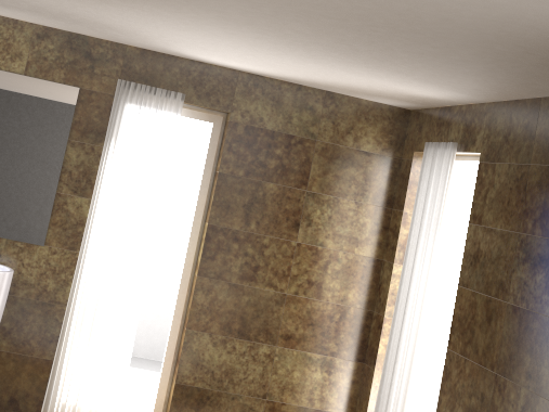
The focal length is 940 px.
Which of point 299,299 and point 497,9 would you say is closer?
point 497,9

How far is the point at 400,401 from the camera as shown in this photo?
6.02 m

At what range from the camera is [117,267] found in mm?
6326

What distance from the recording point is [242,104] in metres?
6.46

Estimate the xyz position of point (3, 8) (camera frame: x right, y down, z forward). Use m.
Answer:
(-1.69, -1.23, 5.64)

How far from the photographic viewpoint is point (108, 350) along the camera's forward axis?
631cm

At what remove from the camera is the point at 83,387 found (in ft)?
20.6

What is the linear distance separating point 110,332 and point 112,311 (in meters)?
0.13

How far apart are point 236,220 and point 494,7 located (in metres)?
3.51

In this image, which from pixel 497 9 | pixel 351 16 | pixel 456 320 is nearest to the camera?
pixel 497 9

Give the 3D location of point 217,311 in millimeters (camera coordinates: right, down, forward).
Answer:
(-396, 700, 6513)

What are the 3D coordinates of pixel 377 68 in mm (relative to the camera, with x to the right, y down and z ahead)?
(563, -752, 5145)

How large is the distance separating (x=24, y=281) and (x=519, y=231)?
10.3 ft

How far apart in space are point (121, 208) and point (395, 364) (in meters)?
2.00

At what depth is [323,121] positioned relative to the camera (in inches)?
260

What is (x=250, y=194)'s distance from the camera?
652cm

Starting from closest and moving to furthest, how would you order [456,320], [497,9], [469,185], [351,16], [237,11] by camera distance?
[497,9], [351,16], [237,11], [456,320], [469,185]

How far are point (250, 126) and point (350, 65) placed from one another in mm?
1417

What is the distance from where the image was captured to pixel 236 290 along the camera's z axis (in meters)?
6.53

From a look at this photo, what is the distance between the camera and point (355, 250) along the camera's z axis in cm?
672

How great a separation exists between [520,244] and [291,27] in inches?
65.5

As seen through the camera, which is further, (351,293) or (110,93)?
(351,293)

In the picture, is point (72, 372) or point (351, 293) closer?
point (72, 372)
